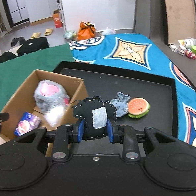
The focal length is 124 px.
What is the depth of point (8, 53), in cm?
106.6
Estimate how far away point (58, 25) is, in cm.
181.1
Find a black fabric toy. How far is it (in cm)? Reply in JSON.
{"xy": [94, 113], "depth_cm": 12.8}
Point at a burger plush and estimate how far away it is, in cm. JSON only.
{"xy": [138, 107], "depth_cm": 29.0}
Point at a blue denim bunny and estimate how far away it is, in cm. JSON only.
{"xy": [120, 104], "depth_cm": 30.7}
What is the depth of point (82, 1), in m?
1.14
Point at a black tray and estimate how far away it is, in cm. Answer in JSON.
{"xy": [142, 86], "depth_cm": 37.1}
